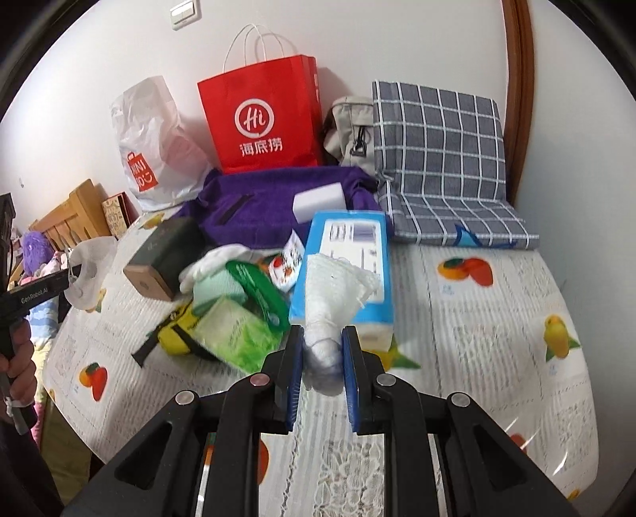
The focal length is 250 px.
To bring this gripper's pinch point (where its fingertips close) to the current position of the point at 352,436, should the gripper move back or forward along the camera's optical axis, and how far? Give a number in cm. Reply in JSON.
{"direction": "forward", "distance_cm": 4.4}

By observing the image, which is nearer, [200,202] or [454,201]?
[454,201]

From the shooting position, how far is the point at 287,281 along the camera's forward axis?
285 millimetres

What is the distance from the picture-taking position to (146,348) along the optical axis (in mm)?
245

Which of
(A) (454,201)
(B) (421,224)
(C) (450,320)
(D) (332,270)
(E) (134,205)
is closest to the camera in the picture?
(D) (332,270)

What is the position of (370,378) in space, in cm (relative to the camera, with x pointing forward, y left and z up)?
(7.7, -1.6, -3.7)

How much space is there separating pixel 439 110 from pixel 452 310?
0.344m

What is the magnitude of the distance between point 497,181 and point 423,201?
0.566 feet

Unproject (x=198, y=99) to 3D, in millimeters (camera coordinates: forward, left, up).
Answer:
(467, 327, 452)

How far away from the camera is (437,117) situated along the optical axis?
0.336m

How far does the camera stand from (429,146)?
35.8cm

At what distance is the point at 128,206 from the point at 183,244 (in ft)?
2.393

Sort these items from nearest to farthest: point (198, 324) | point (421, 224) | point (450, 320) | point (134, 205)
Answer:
point (198, 324) → point (450, 320) → point (421, 224) → point (134, 205)

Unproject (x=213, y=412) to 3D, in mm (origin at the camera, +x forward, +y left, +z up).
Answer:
(62, 34, -44)

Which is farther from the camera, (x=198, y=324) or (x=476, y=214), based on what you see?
(x=476, y=214)

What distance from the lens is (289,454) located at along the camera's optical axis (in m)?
0.165

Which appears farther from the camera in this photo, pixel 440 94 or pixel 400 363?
pixel 440 94

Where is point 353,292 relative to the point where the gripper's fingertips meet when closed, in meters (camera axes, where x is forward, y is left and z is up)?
(0.003, -0.016, 0.024)

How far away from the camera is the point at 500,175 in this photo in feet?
1.165

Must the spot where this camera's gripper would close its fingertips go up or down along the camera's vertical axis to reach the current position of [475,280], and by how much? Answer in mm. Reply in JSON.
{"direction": "up", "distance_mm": 24}

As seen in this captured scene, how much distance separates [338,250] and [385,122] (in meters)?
0.259

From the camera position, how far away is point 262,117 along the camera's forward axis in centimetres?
40.7

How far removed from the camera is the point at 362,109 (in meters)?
0.389

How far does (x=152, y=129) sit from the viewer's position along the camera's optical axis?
1.157ft

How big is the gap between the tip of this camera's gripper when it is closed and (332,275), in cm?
3.5

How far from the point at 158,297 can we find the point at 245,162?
0.342 m

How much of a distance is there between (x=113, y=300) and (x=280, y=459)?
38.5cm
